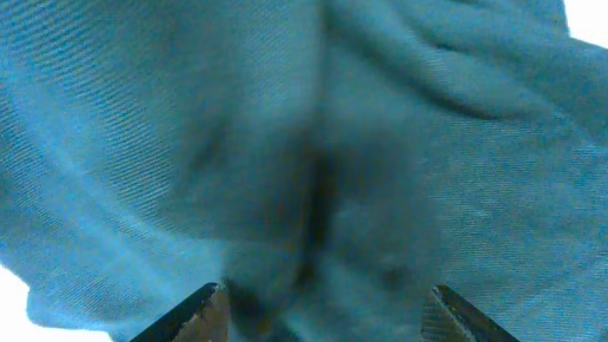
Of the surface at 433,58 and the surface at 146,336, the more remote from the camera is the surface at 433,58.
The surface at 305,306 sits 12.7 centimeters from the camera.
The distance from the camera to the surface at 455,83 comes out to 11.9 centimeters.
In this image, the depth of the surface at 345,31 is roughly 12.0 centimeters.
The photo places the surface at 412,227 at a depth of 12.5 centimeters.
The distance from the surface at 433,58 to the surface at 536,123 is 4.1 centimeters.
